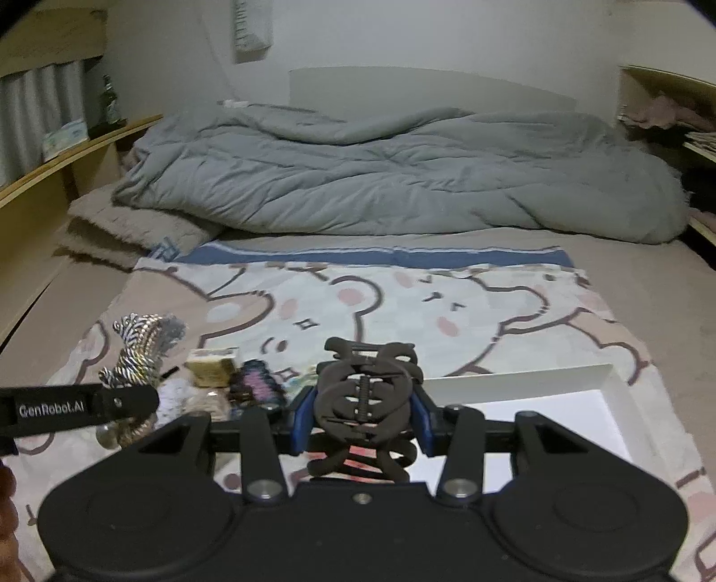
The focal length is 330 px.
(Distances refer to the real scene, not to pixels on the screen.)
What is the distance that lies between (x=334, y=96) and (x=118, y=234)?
34.36 inches

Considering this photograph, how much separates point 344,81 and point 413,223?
0.69 metres

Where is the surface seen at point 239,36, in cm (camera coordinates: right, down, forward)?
(-43.5, -94.9, 79.7)

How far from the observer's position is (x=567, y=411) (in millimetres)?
367

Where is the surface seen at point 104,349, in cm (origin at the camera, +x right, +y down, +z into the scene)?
(-45.8, 6.8, 44.8)

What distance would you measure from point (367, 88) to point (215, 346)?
1.04 metres

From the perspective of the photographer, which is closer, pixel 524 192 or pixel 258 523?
pixel 258 523

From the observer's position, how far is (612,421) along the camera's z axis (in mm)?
342

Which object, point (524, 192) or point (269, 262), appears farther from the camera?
point (524, 192)

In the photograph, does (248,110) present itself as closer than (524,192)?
No

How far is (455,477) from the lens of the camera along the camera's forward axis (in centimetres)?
5.9

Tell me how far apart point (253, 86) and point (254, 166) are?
1.806 ft

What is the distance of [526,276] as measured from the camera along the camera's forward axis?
0.59 m

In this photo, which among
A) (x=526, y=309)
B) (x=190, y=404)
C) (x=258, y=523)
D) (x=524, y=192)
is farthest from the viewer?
(x=524, y=192)

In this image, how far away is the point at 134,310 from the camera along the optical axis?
52.2 centimetres

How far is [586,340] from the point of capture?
1.501 ft

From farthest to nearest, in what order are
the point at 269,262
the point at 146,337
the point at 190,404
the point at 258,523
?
the point at 269,262 → the point at 190,404 → the point at 146,337 → the point at 258,523

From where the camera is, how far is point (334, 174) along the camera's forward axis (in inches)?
31.46

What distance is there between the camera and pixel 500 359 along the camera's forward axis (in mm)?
450

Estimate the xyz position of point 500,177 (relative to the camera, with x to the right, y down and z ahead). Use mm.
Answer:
(352, -346, 769)

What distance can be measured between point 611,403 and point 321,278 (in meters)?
0.52

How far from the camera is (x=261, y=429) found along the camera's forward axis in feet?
0.27

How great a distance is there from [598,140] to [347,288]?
110.2 centimetres
